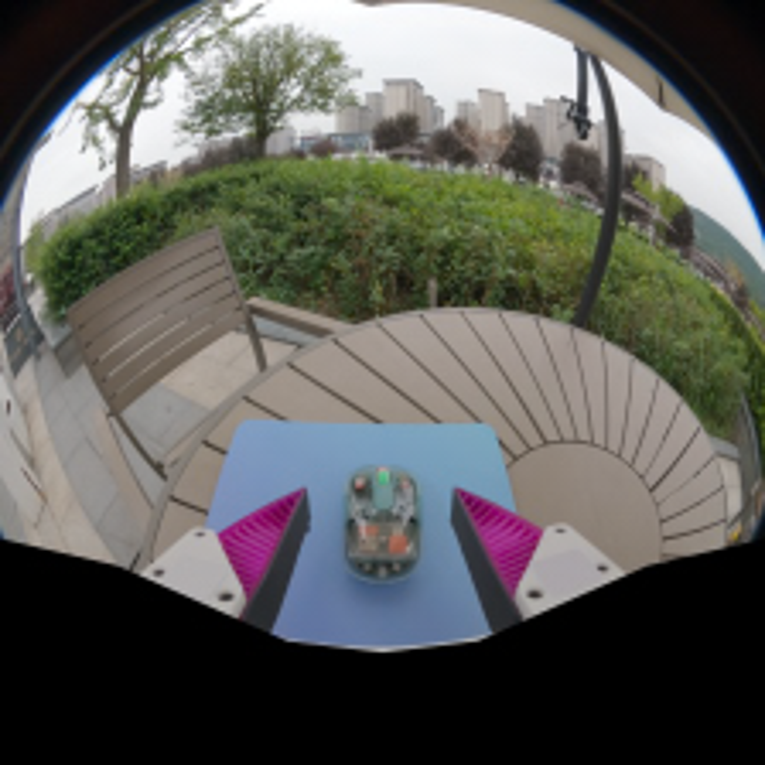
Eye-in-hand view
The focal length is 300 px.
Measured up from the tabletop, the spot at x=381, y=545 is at three centimetres.
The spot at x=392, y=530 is three centimetres above the tabletop.
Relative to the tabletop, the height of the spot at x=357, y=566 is two centimetres.
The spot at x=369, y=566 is two centimetres above the tabletop.
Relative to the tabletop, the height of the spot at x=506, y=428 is zero centimetres.
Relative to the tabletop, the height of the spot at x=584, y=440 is zero centimetres.
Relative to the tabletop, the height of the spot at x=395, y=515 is three centimetres.
